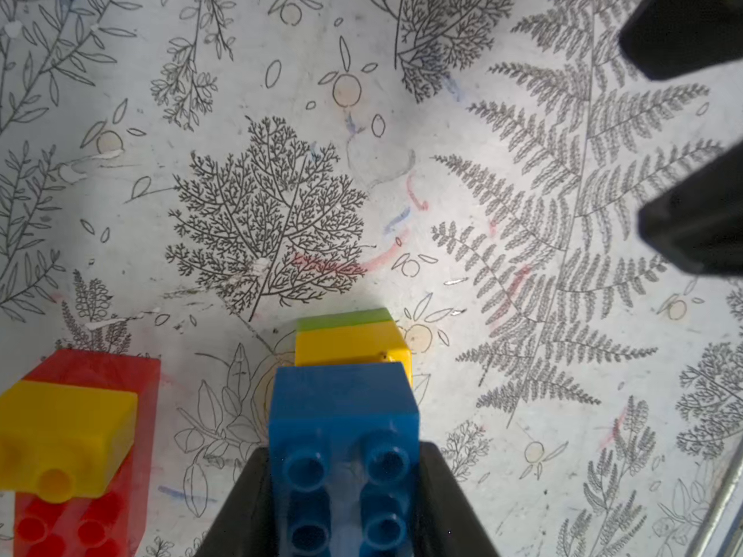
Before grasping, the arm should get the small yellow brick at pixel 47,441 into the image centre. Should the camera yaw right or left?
left

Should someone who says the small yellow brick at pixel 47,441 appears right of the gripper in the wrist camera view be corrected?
yes

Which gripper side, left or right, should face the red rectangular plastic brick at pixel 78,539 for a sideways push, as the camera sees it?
left

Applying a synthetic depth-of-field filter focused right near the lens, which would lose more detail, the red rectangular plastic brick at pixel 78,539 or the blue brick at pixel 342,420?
the red rectangular plastic brick

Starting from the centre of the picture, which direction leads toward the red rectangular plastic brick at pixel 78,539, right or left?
left

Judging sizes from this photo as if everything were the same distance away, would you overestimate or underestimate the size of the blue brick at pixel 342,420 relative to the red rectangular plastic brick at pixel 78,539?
overestimate

